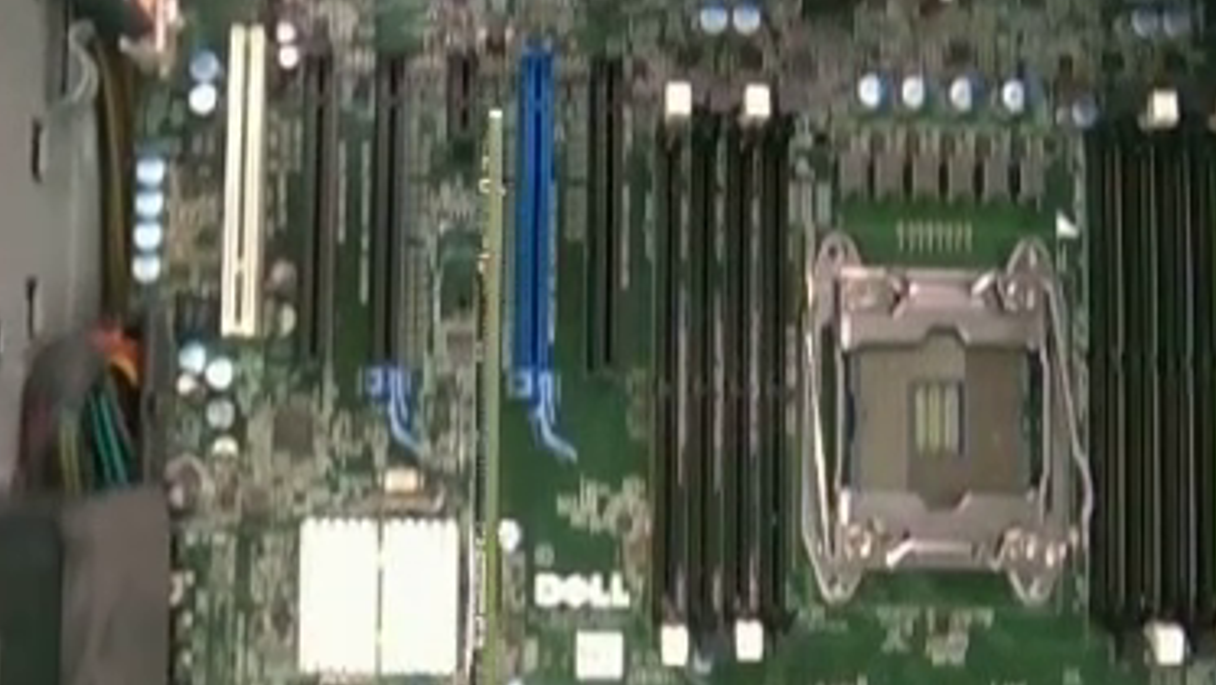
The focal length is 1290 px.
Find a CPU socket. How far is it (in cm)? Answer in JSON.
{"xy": [940, 428], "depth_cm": 36.2}
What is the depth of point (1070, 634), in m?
0.36
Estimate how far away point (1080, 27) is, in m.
0.37
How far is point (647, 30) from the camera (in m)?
0.37
